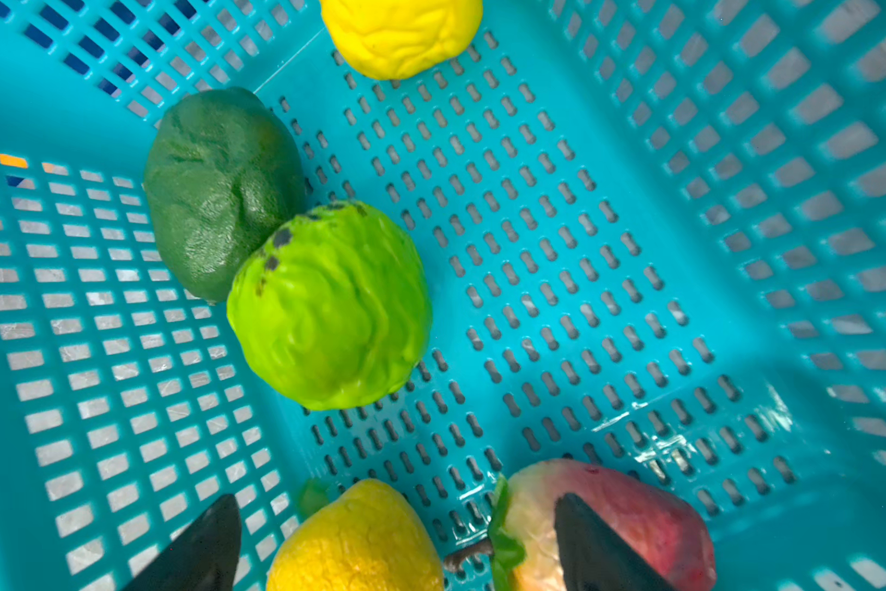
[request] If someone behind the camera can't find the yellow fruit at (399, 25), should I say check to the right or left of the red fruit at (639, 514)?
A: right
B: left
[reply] B
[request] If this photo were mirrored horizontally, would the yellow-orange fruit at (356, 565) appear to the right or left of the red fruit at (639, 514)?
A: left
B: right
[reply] B
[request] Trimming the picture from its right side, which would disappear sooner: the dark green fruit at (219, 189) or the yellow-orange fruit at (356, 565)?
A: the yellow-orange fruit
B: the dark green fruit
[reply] A
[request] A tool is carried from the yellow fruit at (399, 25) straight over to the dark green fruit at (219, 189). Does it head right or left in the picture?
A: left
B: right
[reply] A
